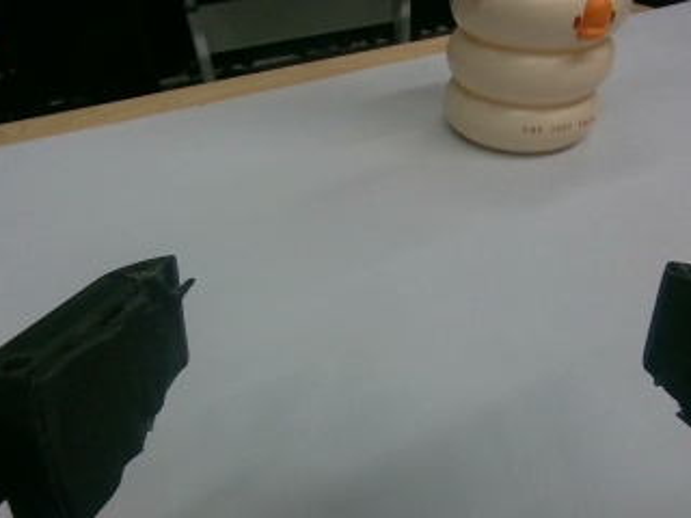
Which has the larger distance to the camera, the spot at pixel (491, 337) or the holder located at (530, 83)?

The holder located at (530, 83)

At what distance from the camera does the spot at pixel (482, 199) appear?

About 10.5in

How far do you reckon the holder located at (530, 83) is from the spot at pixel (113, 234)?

About 9.8in

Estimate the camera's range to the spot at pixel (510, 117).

About 11.0in

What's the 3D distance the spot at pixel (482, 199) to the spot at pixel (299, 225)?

About 4.2in

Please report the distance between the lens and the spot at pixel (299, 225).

About 10.1in

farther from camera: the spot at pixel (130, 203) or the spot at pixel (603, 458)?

The spot at pixel (130, 203)

